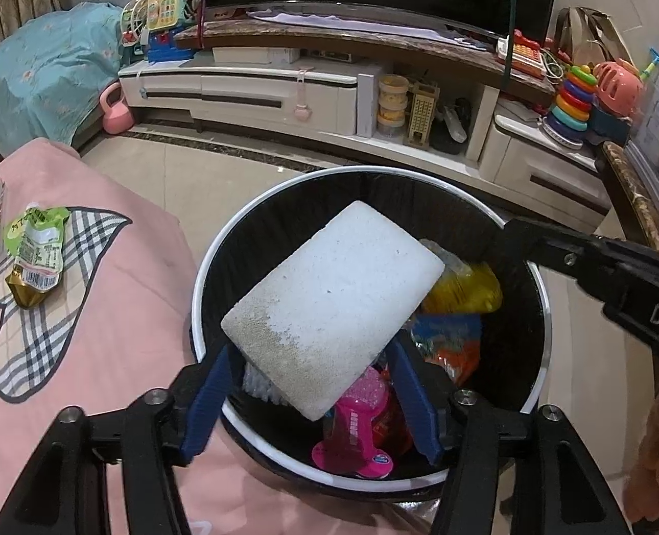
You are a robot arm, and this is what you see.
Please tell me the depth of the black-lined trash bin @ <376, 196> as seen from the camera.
about 23 centimetres
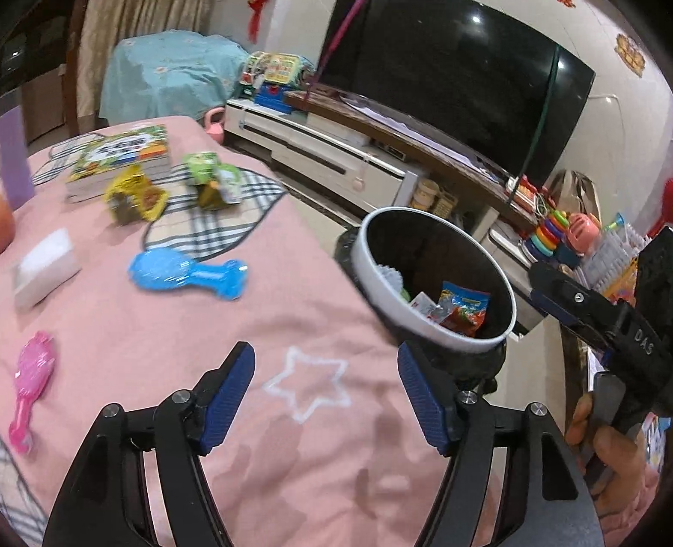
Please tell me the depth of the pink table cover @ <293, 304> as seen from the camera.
about 21 centimetres
